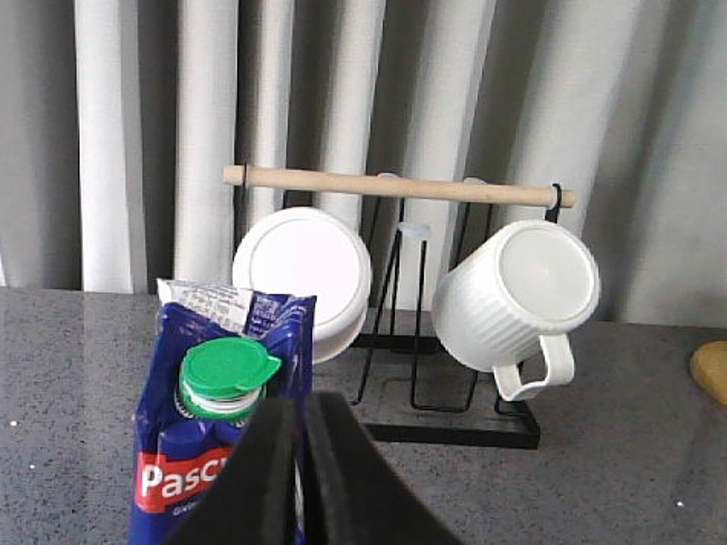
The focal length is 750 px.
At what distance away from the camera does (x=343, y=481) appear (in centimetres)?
8.7

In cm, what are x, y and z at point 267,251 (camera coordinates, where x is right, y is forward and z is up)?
(-6.0, 45.9, 1.3)

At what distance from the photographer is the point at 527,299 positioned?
46.4 cm

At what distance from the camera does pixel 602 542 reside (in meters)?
0.482

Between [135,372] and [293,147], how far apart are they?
0.234 metres

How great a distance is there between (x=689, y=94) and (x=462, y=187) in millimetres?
285

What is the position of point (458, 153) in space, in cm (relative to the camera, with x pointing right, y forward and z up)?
(8.2, 65.1, 10.2)

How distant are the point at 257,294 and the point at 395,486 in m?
0.218

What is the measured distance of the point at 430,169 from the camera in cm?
66.1

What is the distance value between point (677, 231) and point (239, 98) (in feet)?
1.407

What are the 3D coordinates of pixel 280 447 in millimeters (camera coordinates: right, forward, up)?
(-11, 97, -23)

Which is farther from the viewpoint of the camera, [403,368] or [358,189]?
[403,368]

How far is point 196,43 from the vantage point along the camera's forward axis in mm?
587

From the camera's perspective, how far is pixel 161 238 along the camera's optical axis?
2.251 feet

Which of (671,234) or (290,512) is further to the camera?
(671,234)

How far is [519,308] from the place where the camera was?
0.460 meters

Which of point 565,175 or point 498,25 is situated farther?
point 565,175

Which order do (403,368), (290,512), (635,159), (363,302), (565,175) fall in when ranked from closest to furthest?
1. (290,512)
2. (363,302)
3. (403,368)
4. (565,175)
5. (635,159)

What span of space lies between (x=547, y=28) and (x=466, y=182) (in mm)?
177

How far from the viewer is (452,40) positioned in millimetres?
611

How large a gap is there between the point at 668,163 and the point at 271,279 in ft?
1.436

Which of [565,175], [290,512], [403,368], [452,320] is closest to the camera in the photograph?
[290,512]

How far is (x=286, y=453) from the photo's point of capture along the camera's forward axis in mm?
97
